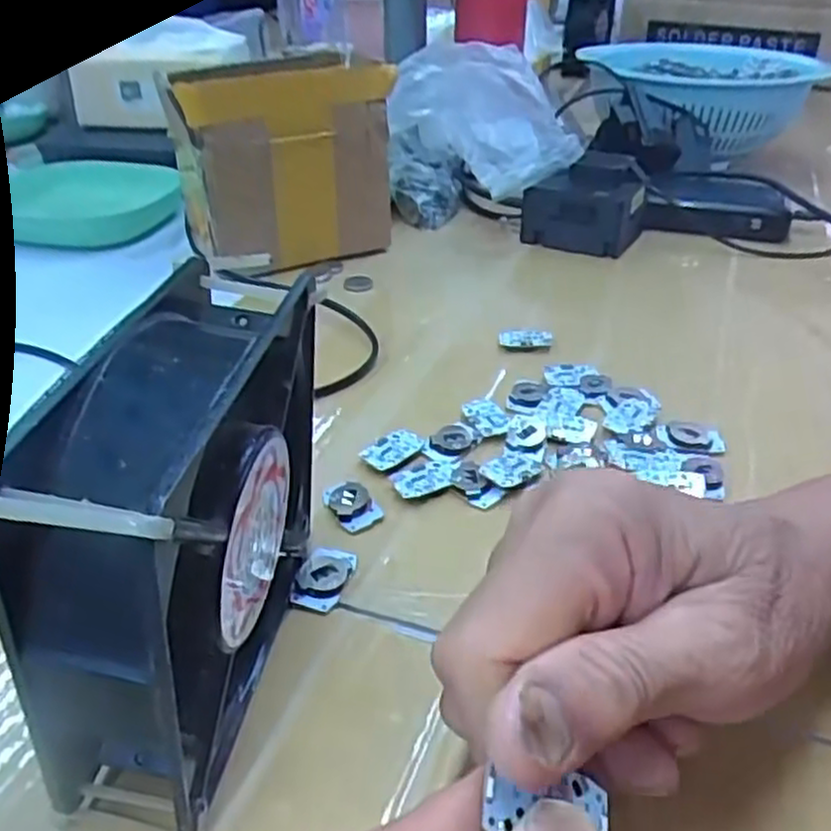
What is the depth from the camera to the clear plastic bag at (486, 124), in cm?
59.5
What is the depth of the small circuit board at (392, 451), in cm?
34.9
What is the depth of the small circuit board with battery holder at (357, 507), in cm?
32.2
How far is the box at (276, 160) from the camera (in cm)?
52.5
